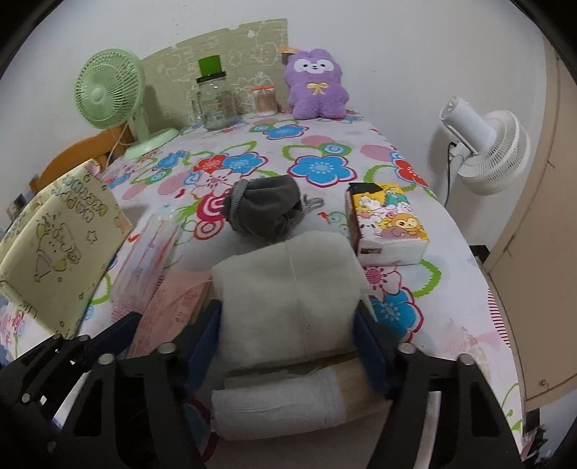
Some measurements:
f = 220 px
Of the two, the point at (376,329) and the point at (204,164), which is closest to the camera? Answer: point at (376,329)
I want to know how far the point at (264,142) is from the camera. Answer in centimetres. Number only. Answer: 33.5
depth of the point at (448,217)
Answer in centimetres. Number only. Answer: 17.3
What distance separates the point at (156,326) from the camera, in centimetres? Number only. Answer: 11.8
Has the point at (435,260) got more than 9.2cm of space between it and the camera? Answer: yes
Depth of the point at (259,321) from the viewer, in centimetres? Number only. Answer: 10.2
